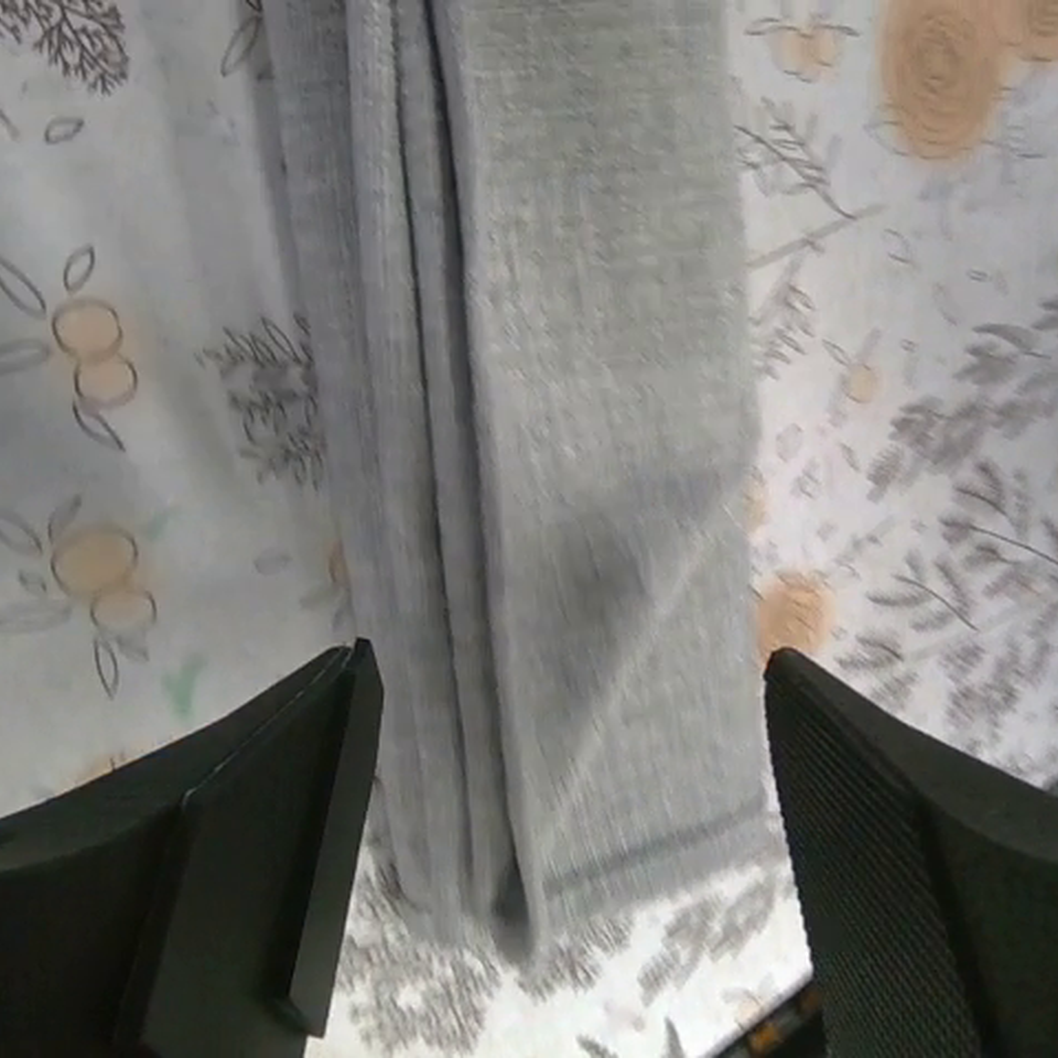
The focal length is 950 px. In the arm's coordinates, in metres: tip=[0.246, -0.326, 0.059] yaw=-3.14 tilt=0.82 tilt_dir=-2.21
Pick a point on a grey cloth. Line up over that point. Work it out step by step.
Grey cloth: at (519, 210)
Where the gripper would land: (490, 613)
Error right in the image ≈ 0.008 m
Error up in the image ≈ 0.070 m
Image right, in the arm's axes = (cos(yaw), sin(yaw)) = (cos(-3.14), sin(-3.14)) = (-1.000, -0.002)
Image up, in the arm's axes = (-sin(yaw), cos(yaw)) = (0.002, -1.000)
Move = error right * image right + error up * image up = 0.008 * (-1.000, -0.002) + 0.070 * (0.002, -1.000) = (-0.008, -0.070) m
Target = tip + move = (0.246, -0.326) + (-0.008, -0.070) = (0.238, -0.396) m
Distance to move = sqrt((-0.008)^2 + (-0.070)^2) = 0.070 m
Lined up before the move (within 0.02 m)? 0.070 >= 0.02, so no
